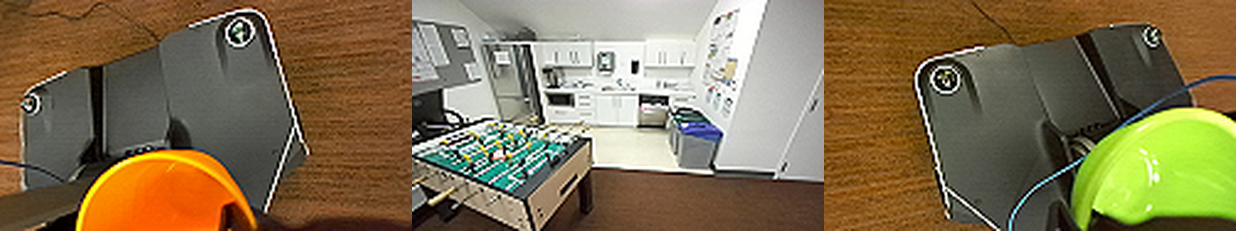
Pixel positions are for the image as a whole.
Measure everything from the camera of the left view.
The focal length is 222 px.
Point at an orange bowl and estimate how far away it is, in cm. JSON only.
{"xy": [162, 192], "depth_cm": 16.0}
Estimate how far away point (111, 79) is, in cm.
56.2
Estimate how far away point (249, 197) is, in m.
0.38
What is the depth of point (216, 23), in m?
0.45
